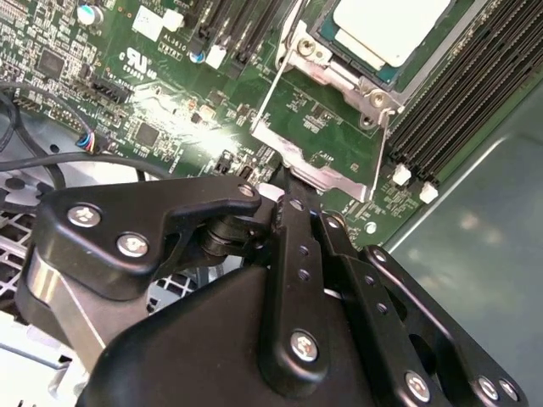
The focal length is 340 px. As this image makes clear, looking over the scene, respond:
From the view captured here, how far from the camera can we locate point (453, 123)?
18.2 centimetres

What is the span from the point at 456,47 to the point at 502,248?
103 millimetres

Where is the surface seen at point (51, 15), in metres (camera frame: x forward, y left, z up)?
(0.164, 0.108, 0.092)

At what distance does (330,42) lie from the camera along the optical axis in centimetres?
16.3

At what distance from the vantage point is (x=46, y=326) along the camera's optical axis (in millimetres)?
75

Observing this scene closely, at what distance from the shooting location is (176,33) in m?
0.168

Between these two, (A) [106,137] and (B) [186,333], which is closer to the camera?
(B) [186,333]

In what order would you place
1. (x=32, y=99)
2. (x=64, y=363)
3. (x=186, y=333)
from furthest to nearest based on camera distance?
(x=32, y=99), (x=64, y=363), (x=186, y=333)

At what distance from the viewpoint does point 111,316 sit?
0.064 metres

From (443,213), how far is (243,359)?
17.1 centimetres

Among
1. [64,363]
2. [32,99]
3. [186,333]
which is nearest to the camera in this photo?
[186,333]

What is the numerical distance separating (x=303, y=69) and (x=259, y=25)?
0.031 metres

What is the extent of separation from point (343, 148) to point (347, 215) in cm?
4.5

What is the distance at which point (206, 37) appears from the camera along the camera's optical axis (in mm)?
156

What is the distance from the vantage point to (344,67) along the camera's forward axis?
16.9 centimetres

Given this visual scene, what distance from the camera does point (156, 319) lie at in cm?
6.2

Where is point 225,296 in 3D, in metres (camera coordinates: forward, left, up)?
(0.073, 0.010, -0.020)

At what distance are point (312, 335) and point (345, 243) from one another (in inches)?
2.26

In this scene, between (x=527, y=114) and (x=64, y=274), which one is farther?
(x=527, y=114)

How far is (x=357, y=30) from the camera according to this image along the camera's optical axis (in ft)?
0.520

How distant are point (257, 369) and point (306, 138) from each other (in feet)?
0.486

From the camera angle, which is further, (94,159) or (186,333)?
(94,159)

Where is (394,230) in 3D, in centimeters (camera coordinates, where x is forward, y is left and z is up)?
(21.8, -8.1, -1.8)
